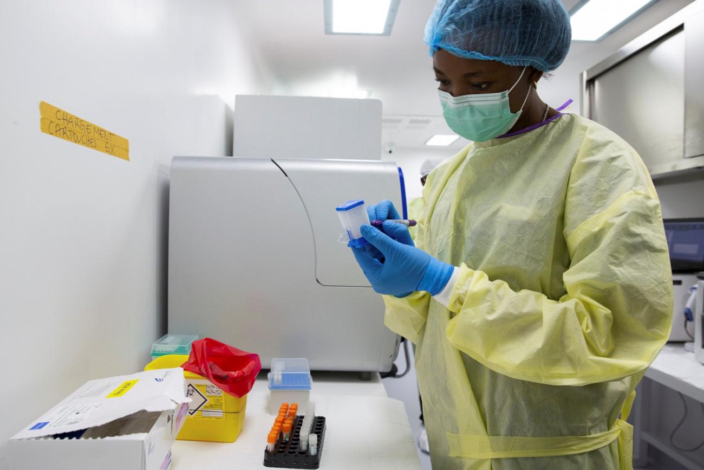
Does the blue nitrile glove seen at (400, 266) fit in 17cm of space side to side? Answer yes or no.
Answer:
yes
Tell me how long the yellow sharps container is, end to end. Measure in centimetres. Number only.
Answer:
21.5
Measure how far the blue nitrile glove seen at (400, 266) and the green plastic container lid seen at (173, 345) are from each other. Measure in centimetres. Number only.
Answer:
60.7
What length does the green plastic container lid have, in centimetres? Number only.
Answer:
11.1
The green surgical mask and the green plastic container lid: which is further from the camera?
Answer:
green plastic container lid
